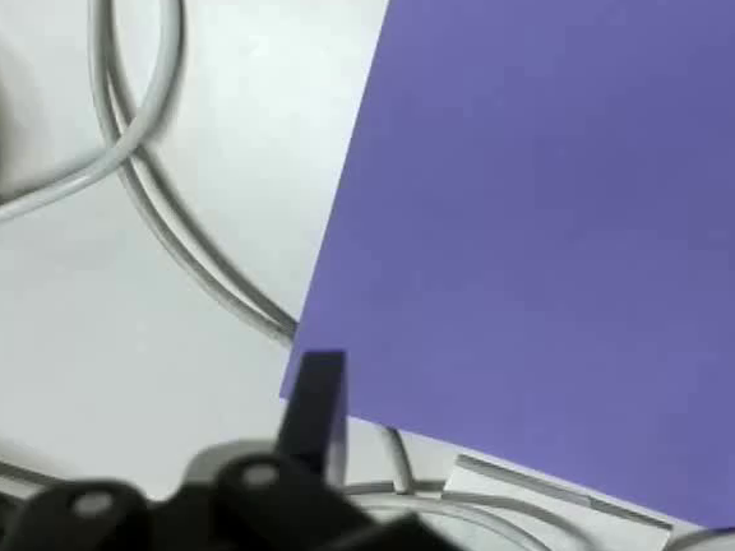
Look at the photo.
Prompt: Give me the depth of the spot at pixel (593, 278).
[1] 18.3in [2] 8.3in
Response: [1]

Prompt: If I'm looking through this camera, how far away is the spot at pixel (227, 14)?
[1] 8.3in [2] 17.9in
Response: [2]

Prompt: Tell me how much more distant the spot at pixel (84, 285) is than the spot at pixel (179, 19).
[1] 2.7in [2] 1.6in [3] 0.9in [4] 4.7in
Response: [1]

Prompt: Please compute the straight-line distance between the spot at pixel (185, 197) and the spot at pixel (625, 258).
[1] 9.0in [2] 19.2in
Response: [1]

